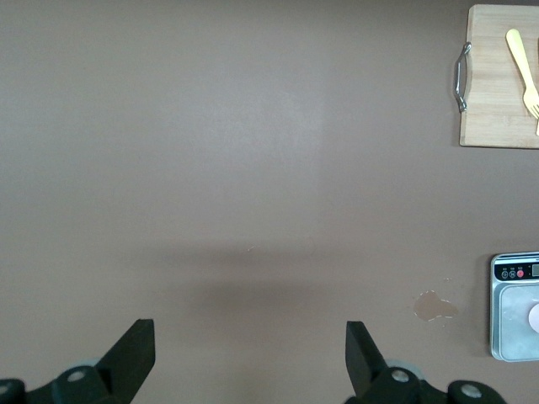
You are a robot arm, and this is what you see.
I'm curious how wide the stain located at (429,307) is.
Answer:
Roughly 6.8 cm.
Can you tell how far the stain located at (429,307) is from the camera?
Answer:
Roughly 61.7 cm.
